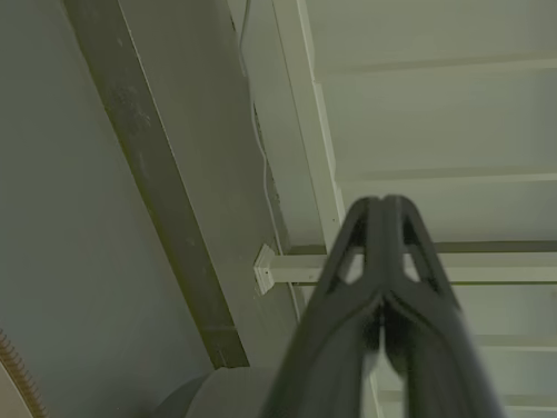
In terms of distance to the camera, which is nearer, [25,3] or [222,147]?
[25,3]

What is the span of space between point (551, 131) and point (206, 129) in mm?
653

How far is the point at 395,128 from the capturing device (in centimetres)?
109.1

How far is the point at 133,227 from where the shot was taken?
82.8cm

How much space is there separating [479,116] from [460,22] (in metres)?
0.19

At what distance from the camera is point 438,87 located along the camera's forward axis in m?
1.01

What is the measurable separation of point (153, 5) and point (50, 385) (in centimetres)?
49.5

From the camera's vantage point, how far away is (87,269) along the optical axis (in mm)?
738

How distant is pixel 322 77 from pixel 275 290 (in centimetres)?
51.4

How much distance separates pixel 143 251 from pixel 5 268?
0.25 meters

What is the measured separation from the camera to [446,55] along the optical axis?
3.206ft

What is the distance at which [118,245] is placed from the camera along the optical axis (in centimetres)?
79.8

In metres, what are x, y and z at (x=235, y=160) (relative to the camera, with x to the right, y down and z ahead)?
(-0.074, -0.087, 0.986)

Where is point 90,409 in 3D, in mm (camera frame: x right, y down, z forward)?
(-234, 254, 738)

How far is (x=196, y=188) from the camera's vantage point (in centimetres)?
85.7

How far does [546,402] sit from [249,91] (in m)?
0.92

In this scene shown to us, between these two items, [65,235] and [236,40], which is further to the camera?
[236,40]

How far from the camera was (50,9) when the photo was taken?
67.9cm

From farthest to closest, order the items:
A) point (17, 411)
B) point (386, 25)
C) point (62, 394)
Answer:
point (386, 25)
point (62, 394)
point (17, 411)

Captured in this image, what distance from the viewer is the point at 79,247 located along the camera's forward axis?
72.3cm

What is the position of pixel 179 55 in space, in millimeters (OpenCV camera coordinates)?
(-142, -225, 814)

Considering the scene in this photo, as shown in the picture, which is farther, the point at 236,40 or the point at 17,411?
the point at 236,40

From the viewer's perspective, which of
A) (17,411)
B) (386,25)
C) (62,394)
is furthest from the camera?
(386,25)
